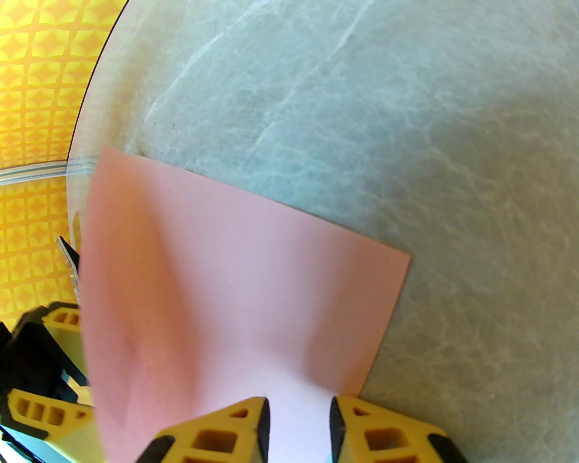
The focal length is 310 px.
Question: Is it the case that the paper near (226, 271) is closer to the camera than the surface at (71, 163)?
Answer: Yes.

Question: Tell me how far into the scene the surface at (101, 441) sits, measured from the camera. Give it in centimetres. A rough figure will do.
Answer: I'd estimate 9 cm.

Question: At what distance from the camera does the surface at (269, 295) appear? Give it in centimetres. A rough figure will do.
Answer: Approximately 10 cm.

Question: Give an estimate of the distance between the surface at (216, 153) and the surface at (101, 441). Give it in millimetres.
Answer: ~141 mm

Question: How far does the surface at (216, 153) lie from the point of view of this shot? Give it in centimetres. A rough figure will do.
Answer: The surface at (216, 153) sits about 11 cm away.

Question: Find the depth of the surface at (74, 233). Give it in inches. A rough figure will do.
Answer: Maybe 19 in.

